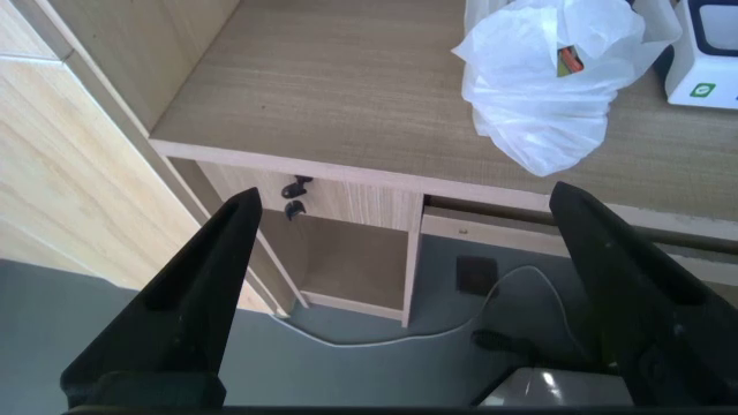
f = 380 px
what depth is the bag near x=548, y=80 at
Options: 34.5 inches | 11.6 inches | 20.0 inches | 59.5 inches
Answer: 11.6 inches
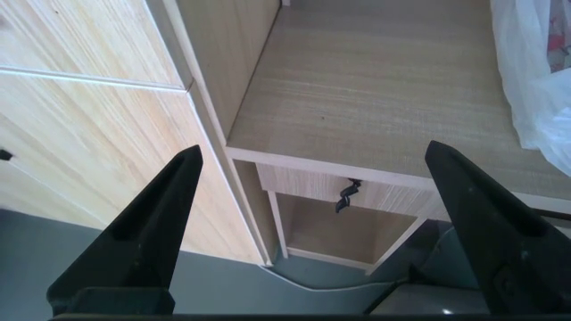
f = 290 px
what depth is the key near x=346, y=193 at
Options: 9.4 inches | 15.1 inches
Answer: 15.1 inches
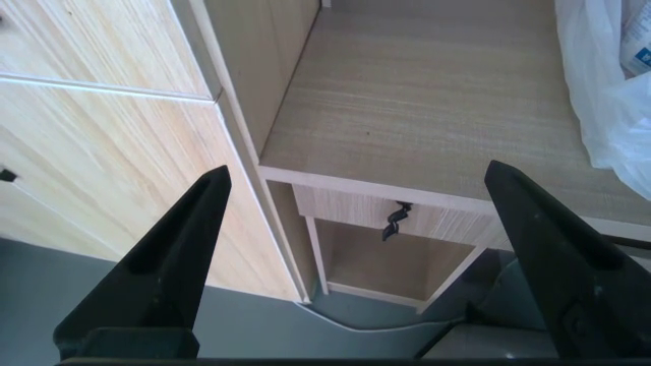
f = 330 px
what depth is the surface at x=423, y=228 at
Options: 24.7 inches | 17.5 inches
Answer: 17.5 inches
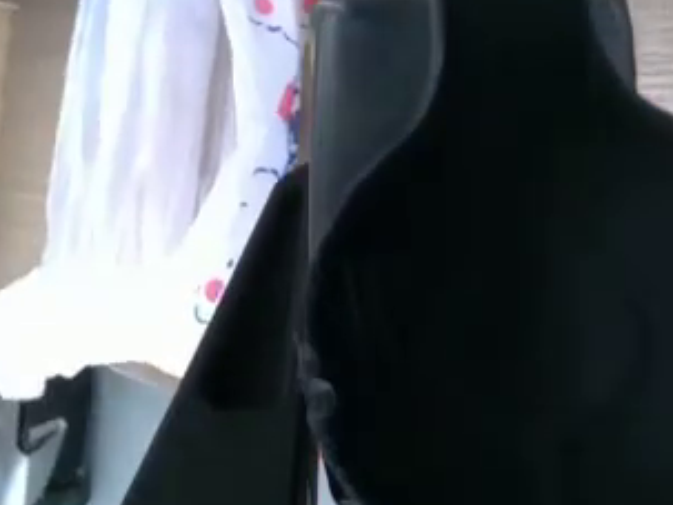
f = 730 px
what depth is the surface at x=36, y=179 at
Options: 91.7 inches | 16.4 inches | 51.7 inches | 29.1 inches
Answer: 29.1 inches
